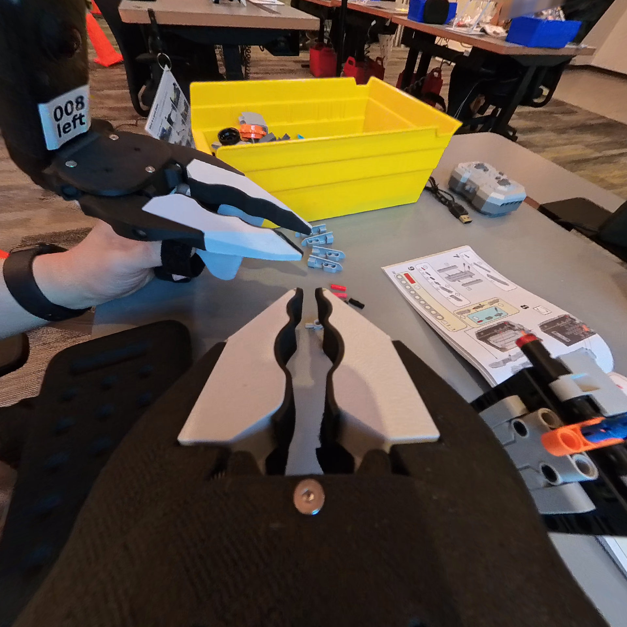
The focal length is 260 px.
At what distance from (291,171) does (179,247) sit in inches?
6.01

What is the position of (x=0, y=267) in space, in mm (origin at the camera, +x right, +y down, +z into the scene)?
(-251, -37, 211)

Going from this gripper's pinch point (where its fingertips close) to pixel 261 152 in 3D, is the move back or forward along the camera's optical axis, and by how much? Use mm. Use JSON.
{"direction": "forward", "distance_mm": 96}

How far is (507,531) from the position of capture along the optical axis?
0.049 metres

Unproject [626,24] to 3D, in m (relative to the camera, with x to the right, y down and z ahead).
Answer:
(5.274, -4.866, 4.437)

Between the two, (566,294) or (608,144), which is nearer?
(566,294)

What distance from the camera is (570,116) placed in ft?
10.277

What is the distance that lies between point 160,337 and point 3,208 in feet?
7.019

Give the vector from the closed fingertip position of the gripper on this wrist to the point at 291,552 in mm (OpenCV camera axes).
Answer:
(-2, 53, -110)

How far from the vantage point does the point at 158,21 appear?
0.958m

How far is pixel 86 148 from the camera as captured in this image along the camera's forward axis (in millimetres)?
170

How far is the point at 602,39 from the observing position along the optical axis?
4660 millimetres

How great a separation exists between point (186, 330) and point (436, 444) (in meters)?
0.208

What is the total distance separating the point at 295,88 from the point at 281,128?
0.055m

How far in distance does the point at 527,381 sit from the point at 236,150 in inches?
10.69

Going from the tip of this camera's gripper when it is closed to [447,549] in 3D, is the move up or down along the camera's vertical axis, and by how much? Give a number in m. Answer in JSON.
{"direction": "down", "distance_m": 0.052}

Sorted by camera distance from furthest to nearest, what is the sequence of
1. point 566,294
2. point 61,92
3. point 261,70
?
point 261,70
point 566,294
point 61,92

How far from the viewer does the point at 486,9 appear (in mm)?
1656

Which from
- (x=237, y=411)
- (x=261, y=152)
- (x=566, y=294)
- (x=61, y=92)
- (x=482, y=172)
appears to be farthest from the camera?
(x=482, y=172)

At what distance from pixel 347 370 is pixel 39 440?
0.199 metres

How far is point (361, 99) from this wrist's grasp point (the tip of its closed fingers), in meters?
0.443

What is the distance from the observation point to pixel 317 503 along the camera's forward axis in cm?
5.1

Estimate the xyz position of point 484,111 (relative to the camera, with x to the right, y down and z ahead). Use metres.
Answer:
(1.372, -1.615, 2.107)

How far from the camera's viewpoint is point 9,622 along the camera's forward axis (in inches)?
4.51

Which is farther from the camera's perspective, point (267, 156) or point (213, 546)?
point (267, 156)

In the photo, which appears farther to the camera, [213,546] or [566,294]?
[566,294]

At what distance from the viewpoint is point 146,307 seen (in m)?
0.247
